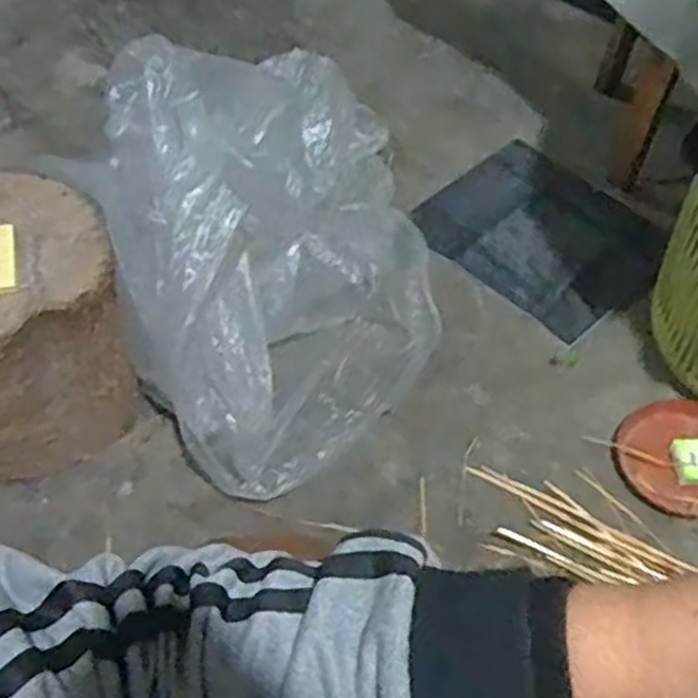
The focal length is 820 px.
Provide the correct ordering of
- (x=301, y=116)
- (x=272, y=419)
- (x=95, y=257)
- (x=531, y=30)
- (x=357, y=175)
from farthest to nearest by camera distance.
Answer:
(x=531, y=30), (x=357, y=175), (x=301, y=116), (x=272, y=419), (x=95, y=257)

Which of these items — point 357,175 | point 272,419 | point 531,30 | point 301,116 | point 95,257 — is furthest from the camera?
point 531,30

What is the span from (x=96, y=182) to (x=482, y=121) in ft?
2.238

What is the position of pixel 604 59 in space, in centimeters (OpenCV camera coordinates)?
(39.5, -44.4, 134.5)

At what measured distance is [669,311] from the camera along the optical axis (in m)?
0.995

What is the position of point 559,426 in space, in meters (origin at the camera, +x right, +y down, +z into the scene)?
(0.254, 0.094, 0.993)

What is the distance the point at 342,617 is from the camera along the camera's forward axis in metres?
0.290

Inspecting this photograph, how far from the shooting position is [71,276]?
30.42 inches

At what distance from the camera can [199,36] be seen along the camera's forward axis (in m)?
1.342

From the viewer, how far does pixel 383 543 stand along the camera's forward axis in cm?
30.5

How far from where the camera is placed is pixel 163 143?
0.883 meters

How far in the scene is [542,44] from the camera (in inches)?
57.61

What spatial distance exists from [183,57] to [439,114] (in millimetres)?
534

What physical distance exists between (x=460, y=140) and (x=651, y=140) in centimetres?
28.6

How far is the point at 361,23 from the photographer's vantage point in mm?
1532

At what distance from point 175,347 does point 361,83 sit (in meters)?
0.723

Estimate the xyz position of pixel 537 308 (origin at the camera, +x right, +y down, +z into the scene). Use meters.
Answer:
(0.247, -0.051, 1.097)

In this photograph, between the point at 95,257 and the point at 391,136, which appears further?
the point at 391,136

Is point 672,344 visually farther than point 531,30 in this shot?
No

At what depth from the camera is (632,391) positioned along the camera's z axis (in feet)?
3.356

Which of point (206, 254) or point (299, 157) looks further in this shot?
point (299, 157)

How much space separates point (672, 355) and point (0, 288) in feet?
2.484

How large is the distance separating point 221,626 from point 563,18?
4.585 ft
